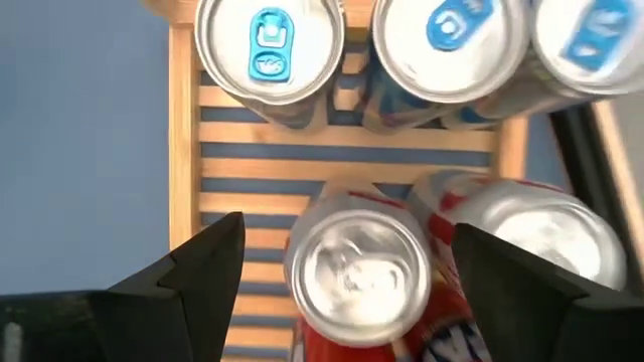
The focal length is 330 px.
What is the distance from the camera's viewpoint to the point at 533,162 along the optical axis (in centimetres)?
23.6

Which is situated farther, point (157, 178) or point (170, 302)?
point (157, 178)

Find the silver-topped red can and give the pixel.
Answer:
(359, 270)

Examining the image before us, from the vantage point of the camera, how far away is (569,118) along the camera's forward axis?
22.7 centimetres

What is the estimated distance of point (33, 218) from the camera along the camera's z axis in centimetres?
24.5

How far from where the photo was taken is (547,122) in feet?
0.771

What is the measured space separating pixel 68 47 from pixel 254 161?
16.3cm

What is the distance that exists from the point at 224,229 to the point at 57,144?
232 mm

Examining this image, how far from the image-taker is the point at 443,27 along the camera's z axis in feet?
0.331

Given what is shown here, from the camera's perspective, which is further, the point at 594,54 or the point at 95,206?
the point at 95,206

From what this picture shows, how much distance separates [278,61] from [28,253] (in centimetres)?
27.8

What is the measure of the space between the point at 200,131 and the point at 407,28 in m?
0.183

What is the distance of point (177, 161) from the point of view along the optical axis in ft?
0.762

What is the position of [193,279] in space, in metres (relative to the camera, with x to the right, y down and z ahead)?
(-0.025, 0.018, 0.063)

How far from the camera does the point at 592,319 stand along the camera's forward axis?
0.061 metres

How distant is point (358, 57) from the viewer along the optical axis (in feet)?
0.751

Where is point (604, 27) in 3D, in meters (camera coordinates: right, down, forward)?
(0.085, -0.047, 0.098)

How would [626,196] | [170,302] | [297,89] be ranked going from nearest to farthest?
[170,302]
[297,89]
[626,196]
